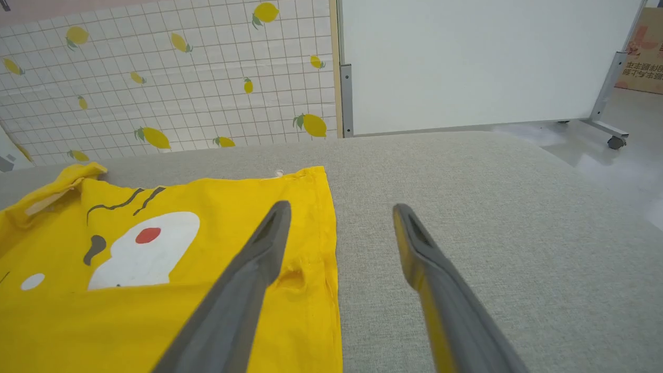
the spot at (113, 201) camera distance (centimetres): 30.4
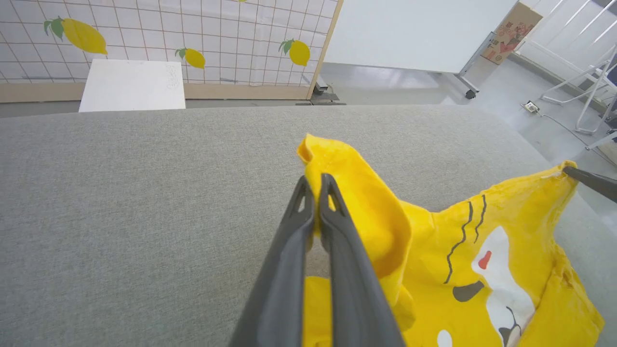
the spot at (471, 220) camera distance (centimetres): 27.9
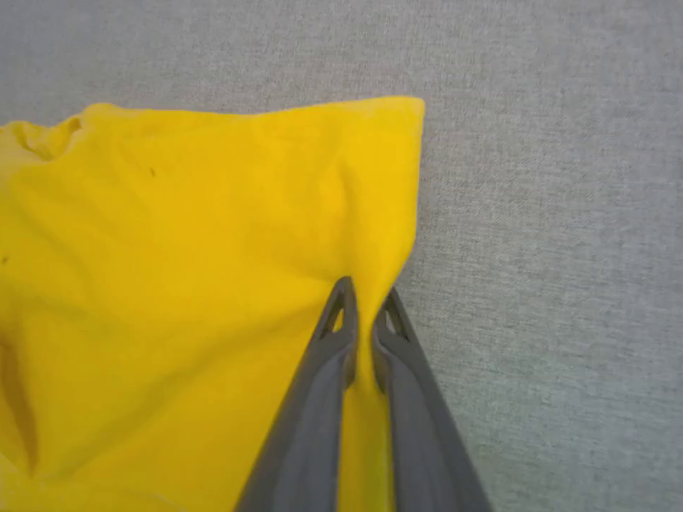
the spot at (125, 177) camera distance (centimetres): 13.6
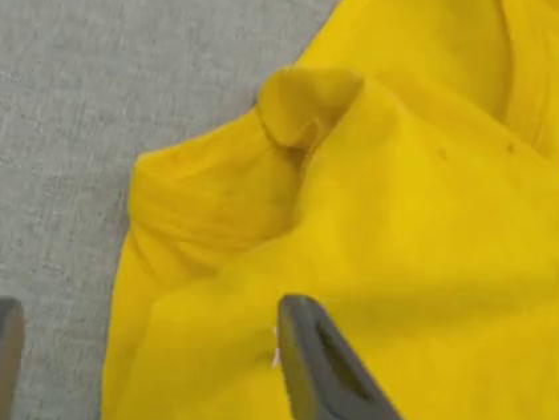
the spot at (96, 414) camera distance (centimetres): 14.0
